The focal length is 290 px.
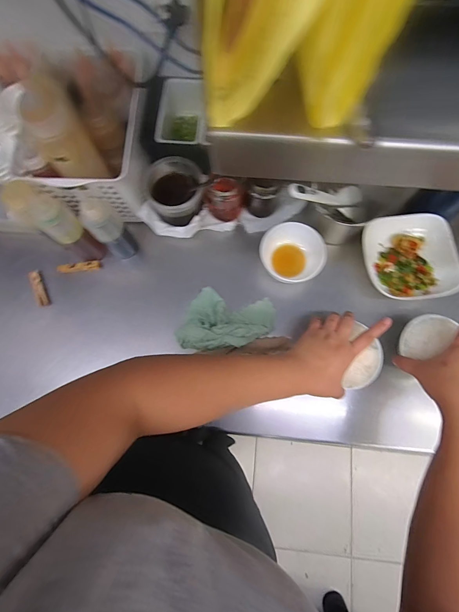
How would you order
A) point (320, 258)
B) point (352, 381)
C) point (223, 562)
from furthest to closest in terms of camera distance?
point (320, 258)
point (352, 381)
point (223, 562)

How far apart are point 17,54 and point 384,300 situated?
766 millimetres

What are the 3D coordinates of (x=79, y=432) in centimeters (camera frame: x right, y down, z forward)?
(-11.6, 9.8, 22.8)

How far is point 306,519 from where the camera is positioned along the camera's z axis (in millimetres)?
1199

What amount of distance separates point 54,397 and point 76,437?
0.125ft

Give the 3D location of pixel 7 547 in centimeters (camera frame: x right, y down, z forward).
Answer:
(-10.7, 11.6, 14.2)

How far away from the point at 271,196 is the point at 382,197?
21.0 cm

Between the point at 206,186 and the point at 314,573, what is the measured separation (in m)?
1.445

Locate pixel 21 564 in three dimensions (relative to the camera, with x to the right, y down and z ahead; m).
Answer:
(-0.102, 0.127, 0.145)

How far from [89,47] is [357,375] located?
62.7 centimetres

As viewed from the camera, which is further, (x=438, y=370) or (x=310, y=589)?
(x=310, y=589)

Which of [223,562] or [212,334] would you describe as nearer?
[223,562]

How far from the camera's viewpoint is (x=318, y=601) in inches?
43.60

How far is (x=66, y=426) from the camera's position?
0.741 ft

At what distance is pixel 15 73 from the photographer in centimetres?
51.5

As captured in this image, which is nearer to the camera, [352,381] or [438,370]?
[438,370]

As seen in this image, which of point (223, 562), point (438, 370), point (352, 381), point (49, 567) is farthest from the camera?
point (352, 381)

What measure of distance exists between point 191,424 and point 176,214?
0.355 m

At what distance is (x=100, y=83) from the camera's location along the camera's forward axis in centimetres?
42.2

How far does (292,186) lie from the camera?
17.17 inches

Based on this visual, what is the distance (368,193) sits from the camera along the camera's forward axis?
53.1cm

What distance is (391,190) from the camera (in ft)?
1.775

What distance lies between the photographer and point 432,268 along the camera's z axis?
516 millimetres
